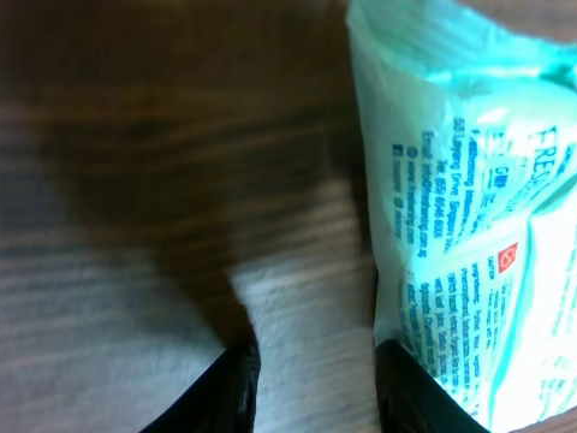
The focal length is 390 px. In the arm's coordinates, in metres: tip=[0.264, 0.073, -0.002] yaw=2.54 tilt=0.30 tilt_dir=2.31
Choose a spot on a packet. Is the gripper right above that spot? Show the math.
Packet: pixel (535, 136)
Spot straight below the gripper: (312, 339)
Offset right in the image ~ 0.042 m
Offset up in the image ~ 0.054 m
Image right, in the arm's axes = (cos(yaw), sin(yaw)) = (cos(2.54), sin(2.54)) = (-0.824, 0.566)
Image up, in the arm's axes = (-sin(yaw), cos(yaw)) = (-0.566, -0.824)
Move = offset right * image right + offset up * image up = 0.042 * (-0.824, 0.566) + 0.054 * (-0.566, -0.824) = (-0.065, -0.021) m
Target = tip + move = (0.264, 0.073) + (-0.065, -0.021) = (0.199, 0.052) m
Length of the move = sqrt((-0.065)**2 + (-0.021)**2) = 0.068 m
Lined up (within 0.02 m)? 0.068 >= 0.02, so no
